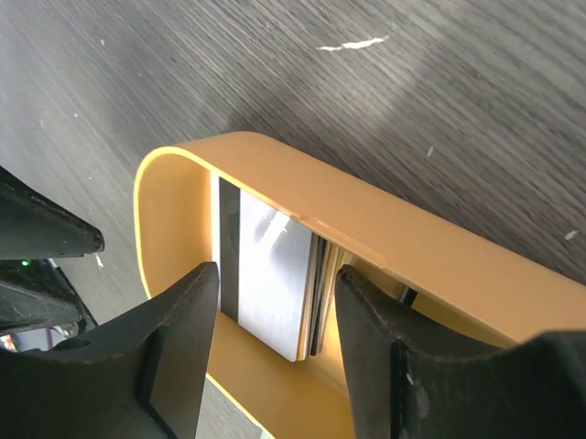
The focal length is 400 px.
1. Which is more close to camera, the point at [238, 95] or the point at [512, 79]? Answer in a sentence.
It looks like the point at [512, 79] is nearer.
2. Work out how far the point at [261, 247] is from the camera's viewpoint. Answer in a sentence.
It's about 6.4 inches away.
3. How far apart, point to point, are the point at [444, 68] and the point at [218, 177]? Tell me briefly.
Around 3.7 inches, point to point.
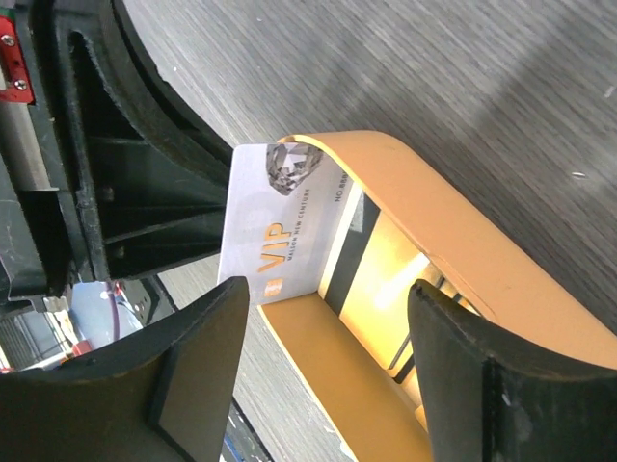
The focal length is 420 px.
4. Which is more close to camera, the point at [305, 51] or the point at [478, 164]? Answer in a sentence.
It looks like the point at [478, 164] is nearer.
5. Work out how far the point at [593, 228] is from the camera's viewpoint. Answer in a sentence.
It's about 4.9 inches away.
6. How far apart, point to point, are the point at [593, 228] and the point at [215, 31]? Tell me briefly.
Around 8.2 inches, point to point.
